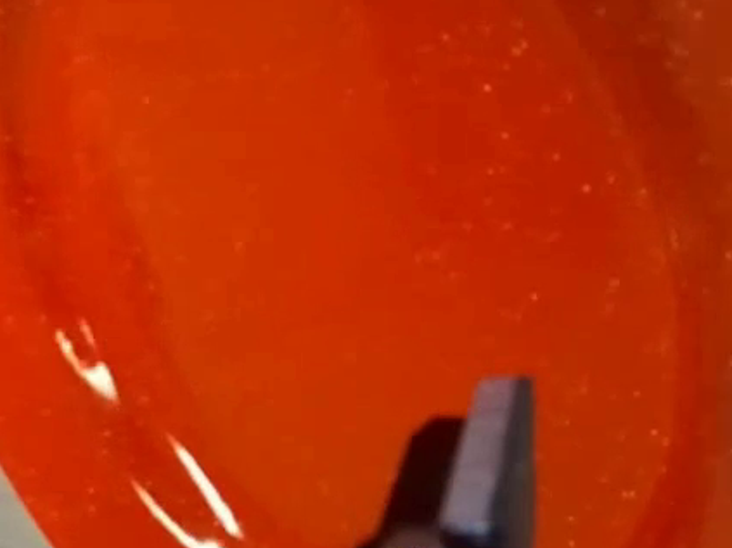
Query: Quick one: depth of the red plate at pixel [305, 128], in inches? Don't use digits.
Result: Ten inches.
Query: How far from the camera would you say point [182, 248] is, in inches? Don't use digits.
Result: Twelve inches.
Query: What's the camera depth reading for point [246, 414], in inches? Don't use digits.
Result: Twelve inches.
Query: Tell me the distance from the camera to point [179, 83]. (Unit: inches) Don't use digits.
Result: Eleven inches.
Query: How far would I have to move to get from point [641, 479] to the red plate at pixel [305, 128] in a straight line, in inches? Don't use digits.
Result: Four inches.
Query: Give me the range from the camera to point [68, 422]. (Unit: inches) Don't use digits.
Result: Thirteen inches.
